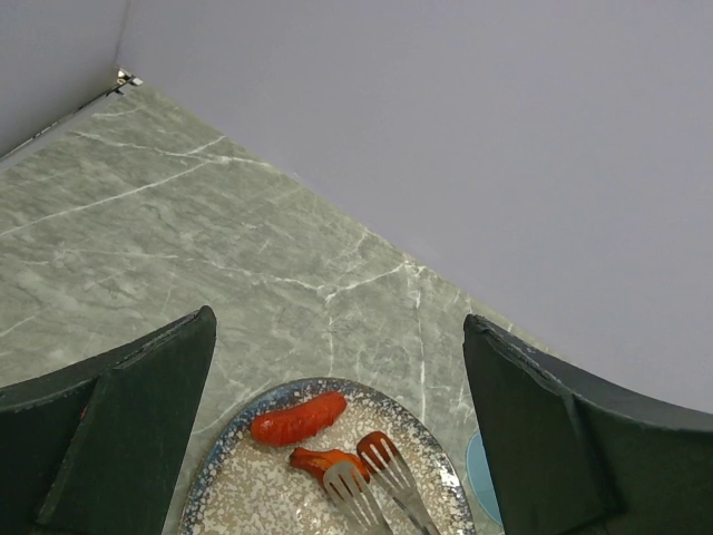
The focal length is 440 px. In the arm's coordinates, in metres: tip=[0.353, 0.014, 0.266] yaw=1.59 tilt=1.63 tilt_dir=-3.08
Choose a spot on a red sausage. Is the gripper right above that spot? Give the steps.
Red sausage: at (287, 426)
Spot straight below the gripper: (152, 502)
Gap right in the picture ≈ 0.079 m
Gap up in the picture ≈ 0.061 m
Picture right, in the arm's axes = (cos(yaw), sin(yaw)) = (cos(1.59), sin(1.59)) = (-0.019, 1.000)
Picture up, in the arm's axes = (-sin(yaw), cos(yaw)) = (-1.000, -0.019)
Move = gap right * picture right + gap up * picture up = 0.079 * (-0.019, 1.000) + 0.061 * (-1.000, -0.019) = (-0.063, 0.078) m
Target = tip + move = (0.353, 0.014) + (-0.063, 0.078) = (0.290, 0.092) m
Length of the move = sqrt((-0.063)^2 + 0.078^2) = 0.100 m
Lined up (within 0.02 m)? 0.100 >= 0.02, so no
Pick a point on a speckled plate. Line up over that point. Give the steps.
Speckled plate: at (246, 490)
Spot straight below the gripper: (152, 502)
Gap right in the picture ≈ 0.063 m
Gap up in the picture ≈ 0.016 m
Picture right, in the arm's axes = (cos(yaw), sin(yaw)) = (cos(1.59), sin(1.59)) = (-0.019, 1.000)
Picture up, in the arm's axes = (-sin(yaw), cos(yaw)) = (-1.000, -0.019)
Move = gap right * picture right + gap up * picture up = 0.063 * (-0.019, 1.000) + 0.016 * (-1.000, -0.019) = (-0.017, 0.063) m
Target = tip + move = (0.353, 0.014) + (-0.017, 0.063) = (0.336, 0.077) m
Length of the move = sqrt((-0.017)^2 + 0.063^2) = 0.065 m
Lined up to begin with (within 0.02 m)? 0.065 >= 0.02, so no
